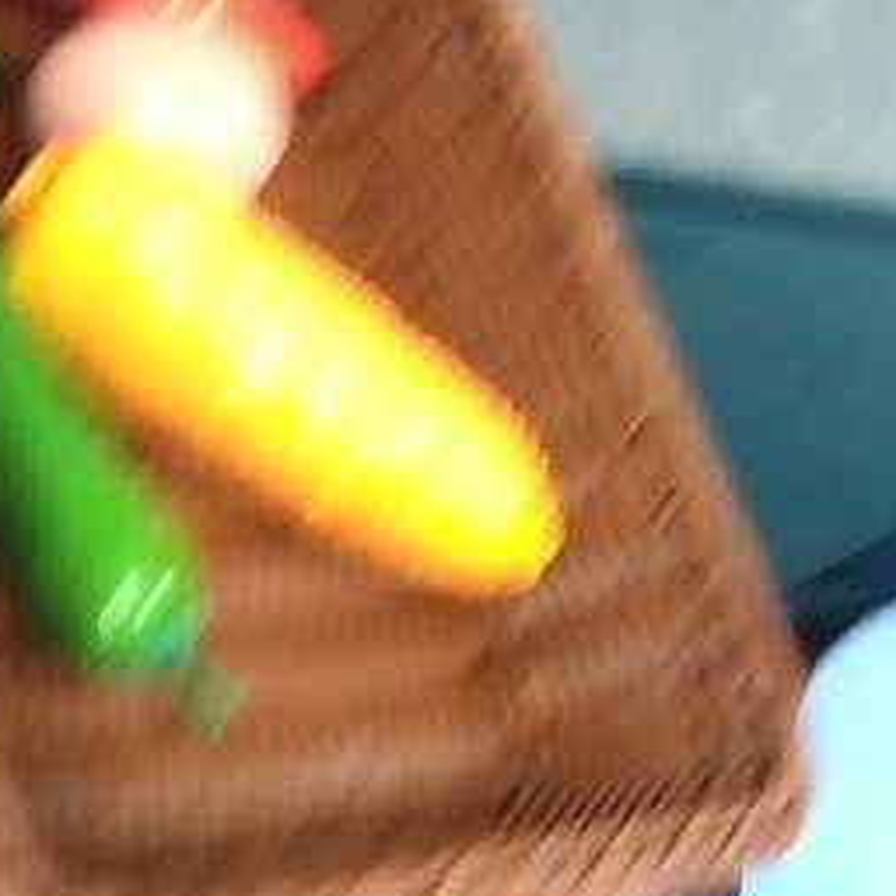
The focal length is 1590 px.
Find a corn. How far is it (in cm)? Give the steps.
Position in the image: (211, 327)
Edge pixels: (7, 198), (558, 545)
Size in pixels = √((558 - 7)² + (545 - 198)²) = 651 px
True size ≈ 13.9 cm
Distance = focal length · true size / size in pixels = 1590 · 13.9 / 651 = 33.9 cm
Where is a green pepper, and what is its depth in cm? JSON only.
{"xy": [96, 554], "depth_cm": 29.8}
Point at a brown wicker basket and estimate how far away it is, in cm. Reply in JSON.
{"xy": [439, 771], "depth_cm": 36.1}
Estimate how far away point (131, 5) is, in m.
0.367
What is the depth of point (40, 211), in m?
0.320
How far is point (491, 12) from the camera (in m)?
0.402
